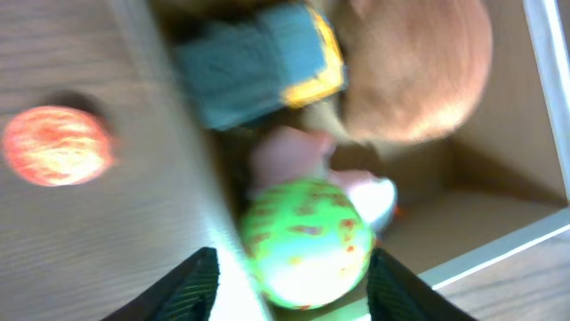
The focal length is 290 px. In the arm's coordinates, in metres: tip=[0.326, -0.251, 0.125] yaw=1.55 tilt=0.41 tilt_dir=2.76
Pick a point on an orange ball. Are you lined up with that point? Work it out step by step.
Orange ball: pixel (58, 155)
Where the gripper would land: (273, 230)
Gap right in the image ≈ -0.132 m
Gap up in the image ≈ 0.028 m
Image right, in the arm's axes = (cos(yaw), sin(yaw)) = (cos(1.55), sin(1.55)) = (0.021, 1.000)
Image up, in the arm's axes = (-sin(yaw), cos(yaw)) = (-1.000, 0.021)
Move = gap right × image right + gap up × image up = -0.132 × (0.021, 1.000) + 0.028 × (-1.000, 0.021) = (-0.031, -0.131) m
Target = tip + move = (0.326, -0.251) + (-0.031, -0.131) = (0.295, -0.382) m
Distance to move = √((-0.031)² + (-0.131)²) = 0.135 m
Lined up (within 0.02 m)? 0.135 ≥ 0.02, so no
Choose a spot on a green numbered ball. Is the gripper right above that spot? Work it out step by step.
Green numbered ball: pixel (307, 236)
Where the gripper would land: (273, 230)
Gap right in the image ≈ 0.015 m
Gap up in the image ≈ -0.003 m
Image right, in the arm's axes = (cos(yaw), sin(yaw)) = (cos(1.55), sin(1.55)) = (0.021, 1.000)
Image up, in the arm's axes = (-sin(yaw), cos(yaw)) = (-1.000, 0.021)
Move = gap right × image right + gap up × image up = 0.015 × (0.021, 1.000) + (-0.003) × (-1.000, 0.021) = (0.003, 0.015) m
Target = tip + move = (0.326, -0.251) + (0.003, 0.015) = (0.329, -0.236) m
Distance to move = √(0.003² + 0.015²) = 0.015 m
Lined up (within 0.02 m)? 0.015 < 0.02, so yes
